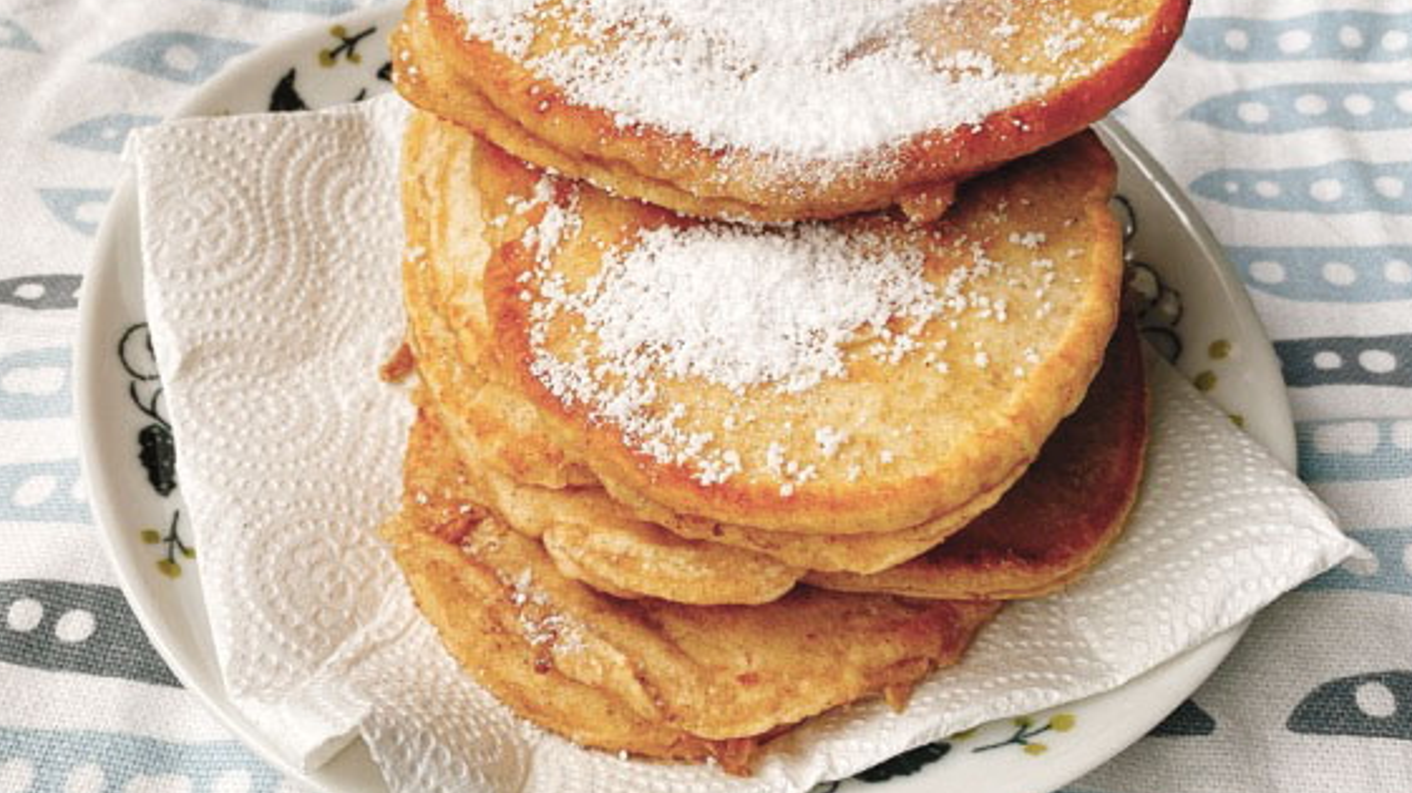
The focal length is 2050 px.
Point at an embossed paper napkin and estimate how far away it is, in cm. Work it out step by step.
Pixel: (333, 479)
Opposite edges: (172, 409), (1239, 620)
Size in pixels = √((1239 - 172)² + (620 - 409)²) = 1088 px
Actual size ≈ 18.8 cm
Depth = focal length · actual size / size in pixels = 2050 · 18.8 / 1088 = 35.4 cm
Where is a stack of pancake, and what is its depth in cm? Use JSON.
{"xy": [773, 247], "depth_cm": 33.6}
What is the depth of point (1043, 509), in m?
0.35
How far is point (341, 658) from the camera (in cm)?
34.5
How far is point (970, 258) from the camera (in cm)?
34.0
